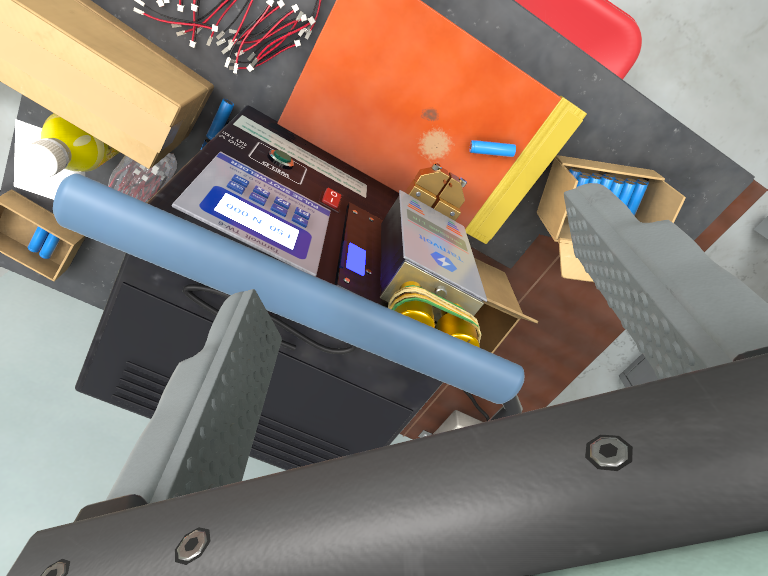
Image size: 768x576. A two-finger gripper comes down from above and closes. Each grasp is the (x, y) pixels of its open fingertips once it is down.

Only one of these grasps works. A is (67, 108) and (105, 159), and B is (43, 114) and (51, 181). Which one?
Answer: B

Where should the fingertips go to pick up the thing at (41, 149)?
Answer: [[37, 126], [76, 175]]

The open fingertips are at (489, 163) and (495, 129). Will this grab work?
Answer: Yes

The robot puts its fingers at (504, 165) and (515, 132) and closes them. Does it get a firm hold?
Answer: Yes

